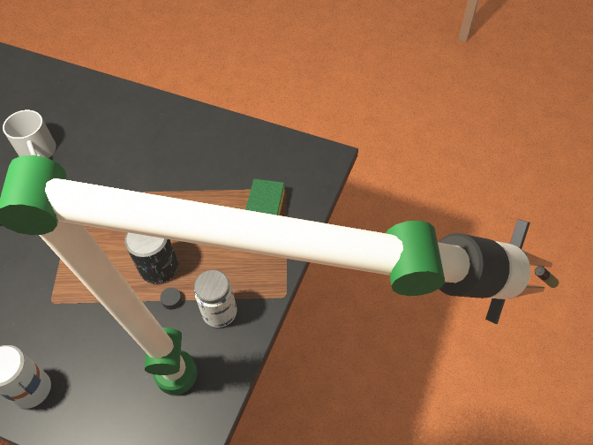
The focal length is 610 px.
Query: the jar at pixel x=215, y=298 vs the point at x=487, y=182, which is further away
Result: the point at x=487, y=182
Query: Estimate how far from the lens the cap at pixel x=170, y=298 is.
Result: approx. 1.103 m
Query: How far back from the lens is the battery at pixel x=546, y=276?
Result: approx. 0.779 m
